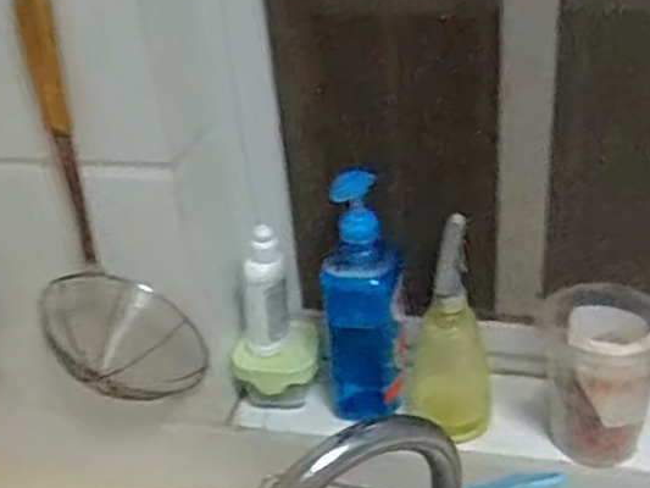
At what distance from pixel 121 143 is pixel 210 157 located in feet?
0.322

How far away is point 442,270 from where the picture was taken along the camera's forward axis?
2.344ft

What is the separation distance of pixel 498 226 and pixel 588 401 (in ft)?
0.644

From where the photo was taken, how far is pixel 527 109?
71.2 centimetres

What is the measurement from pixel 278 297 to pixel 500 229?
0.788ft

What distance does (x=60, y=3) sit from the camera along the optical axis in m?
0.629

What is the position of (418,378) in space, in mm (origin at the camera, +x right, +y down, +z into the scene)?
(95, 136, 776)

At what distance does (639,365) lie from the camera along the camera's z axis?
2.191 ft

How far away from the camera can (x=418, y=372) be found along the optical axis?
30.51 inches

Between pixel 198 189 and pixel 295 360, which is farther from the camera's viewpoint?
pixel 295 360

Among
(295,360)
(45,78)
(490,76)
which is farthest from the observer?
(295,360)

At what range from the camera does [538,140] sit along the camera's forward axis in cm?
72.4

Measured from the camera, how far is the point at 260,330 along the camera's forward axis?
818mm

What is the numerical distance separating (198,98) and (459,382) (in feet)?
1.226

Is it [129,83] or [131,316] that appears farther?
[131,316]

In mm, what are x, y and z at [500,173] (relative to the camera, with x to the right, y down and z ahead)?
(171, -68, 750)

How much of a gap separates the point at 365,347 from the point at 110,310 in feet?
0.812

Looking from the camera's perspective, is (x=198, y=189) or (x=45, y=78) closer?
(x=45, y=78)

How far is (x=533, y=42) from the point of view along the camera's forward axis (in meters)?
0.678

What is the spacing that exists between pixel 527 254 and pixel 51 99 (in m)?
0.471

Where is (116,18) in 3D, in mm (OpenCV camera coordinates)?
(-168, -181, 641)

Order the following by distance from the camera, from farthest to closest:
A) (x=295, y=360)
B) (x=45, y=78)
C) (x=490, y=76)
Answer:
(x=295, y=360)
(x=490, y=76)
(x=45, y=78)

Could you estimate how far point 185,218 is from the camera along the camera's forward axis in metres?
0.728
